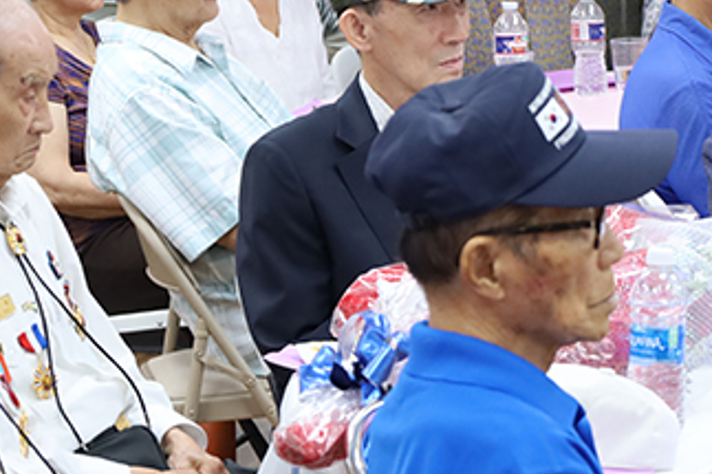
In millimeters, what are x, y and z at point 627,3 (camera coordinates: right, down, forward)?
(1042, -908, 6557)

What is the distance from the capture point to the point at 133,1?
4357mm

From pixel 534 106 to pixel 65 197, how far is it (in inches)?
94.6

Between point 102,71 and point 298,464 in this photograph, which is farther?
point 102,71

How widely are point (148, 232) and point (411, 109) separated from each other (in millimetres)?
1854

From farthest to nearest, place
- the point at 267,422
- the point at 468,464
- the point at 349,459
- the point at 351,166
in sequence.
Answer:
the point at 267,422
the point at 351,166
the point at 349,459
the point at 468,464

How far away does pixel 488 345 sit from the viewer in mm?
1886

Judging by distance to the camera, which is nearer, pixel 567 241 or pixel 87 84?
pixel 567 241

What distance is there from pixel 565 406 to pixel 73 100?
2.71m

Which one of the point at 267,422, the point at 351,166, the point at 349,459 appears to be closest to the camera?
the point at 349,459

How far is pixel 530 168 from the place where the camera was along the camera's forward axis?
191cm

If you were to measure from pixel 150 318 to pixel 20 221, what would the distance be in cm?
122

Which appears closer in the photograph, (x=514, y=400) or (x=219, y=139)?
(x=514, y=400)

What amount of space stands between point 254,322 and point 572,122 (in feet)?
4.12

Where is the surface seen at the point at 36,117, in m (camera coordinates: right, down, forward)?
(-0.58, -0.22, 2.96)

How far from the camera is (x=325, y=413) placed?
2.34 m

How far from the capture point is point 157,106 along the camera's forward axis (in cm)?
392

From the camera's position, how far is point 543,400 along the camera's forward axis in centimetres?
189

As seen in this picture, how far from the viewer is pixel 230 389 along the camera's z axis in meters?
3.82

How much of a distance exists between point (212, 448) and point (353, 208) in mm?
1136

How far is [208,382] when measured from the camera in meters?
3.82

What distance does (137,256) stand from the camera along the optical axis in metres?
4.25

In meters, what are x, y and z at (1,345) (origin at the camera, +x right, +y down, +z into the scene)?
(-0.59, 0.18, 2.75)
